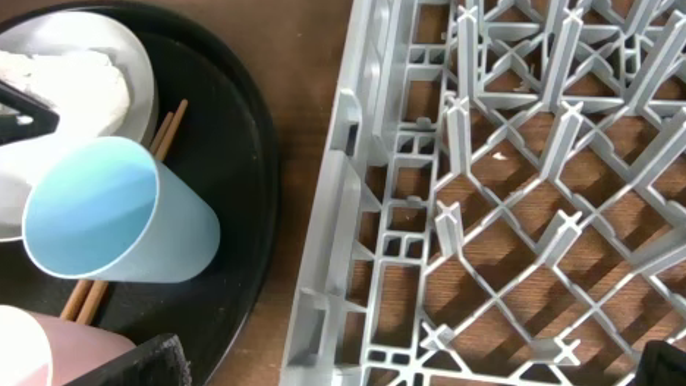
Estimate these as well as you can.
> If the robot shifts sideways to the camera's left, does it go away from or toward the light blue cup?
Toward.
> Should someone push the light blue cup rightward, as the camera sees it, to bring it within the gripper's reach?
Yes.
> Gust hitting the round black tray seen at 223,159 on its centre-facing side: would it move left or right in the photo?
Left.
